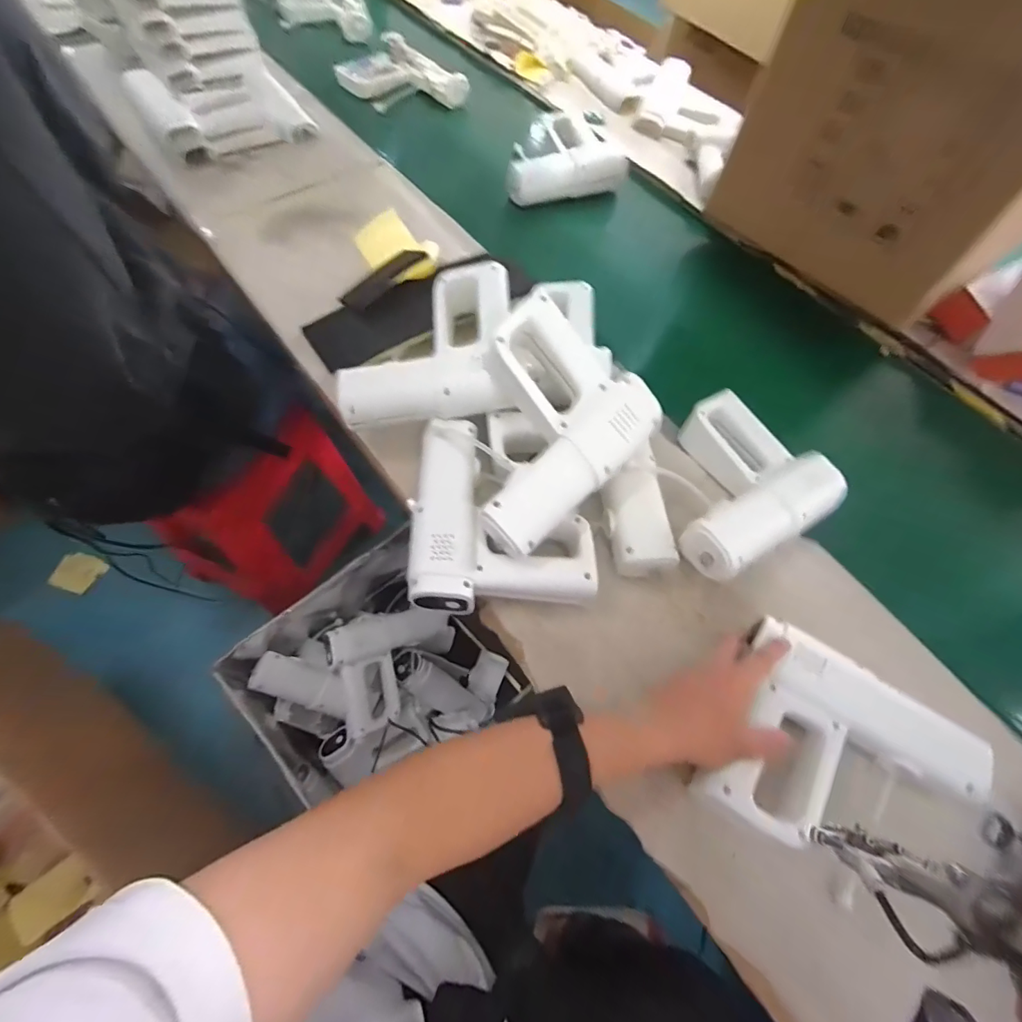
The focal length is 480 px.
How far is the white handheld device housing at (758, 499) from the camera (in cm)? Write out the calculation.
Edge pixels: (692, 409), (836, 510)
Actual span ≈ 19.8 cm
Apparent span = sqrt((836 - 692)^2 + (510 - 409)^2) = 176 px
Depth = focal length * actual span / apparent span = 480 * 19.8 / 176 = 54.0 cm
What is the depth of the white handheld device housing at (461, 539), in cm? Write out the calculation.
Edge pixels: (462, 420), (462, 613)
Actual span ≈ 20.8 cm
Apparent span = 613 - 420 = 193 px
Depth = focal length * actual span / apparent span = 480 * 20.8 / 193 = 51.7 cm
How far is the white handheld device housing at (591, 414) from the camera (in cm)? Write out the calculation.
Edge pixels: (534, 289), (532, 551)
Actual span ≈ 26.6 cm
Apparent span = sqrt((534 - 532)^2 + (551 - 289)^2) = 262 px
Depth = focal length * actual span / apparent span = 480 * 26.6 / 262 = 48.7 cm
